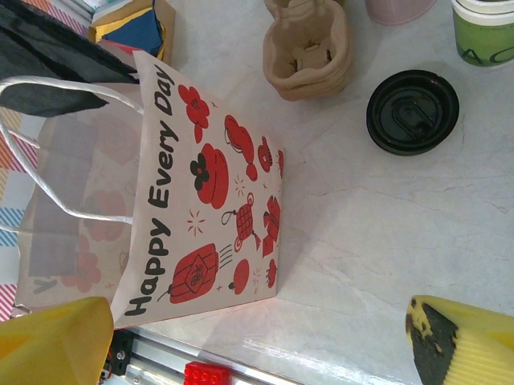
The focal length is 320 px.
Prompt: In order to align with the black lid at (413, 108), should the arm translate left or right?
Response: Right.

Prompt: So if I just push forward from here, do I pass within 3 centimeters of the bag at (177, 168)?
Response: No.

Prompt: left or right to line up w/ the lidless green cup at (484, 23)?
Response: Right.

Prompt: quick one: wrist camera frame, up or down for the fingers to point at the lidless green cup at (484, 23)
Response: Up.

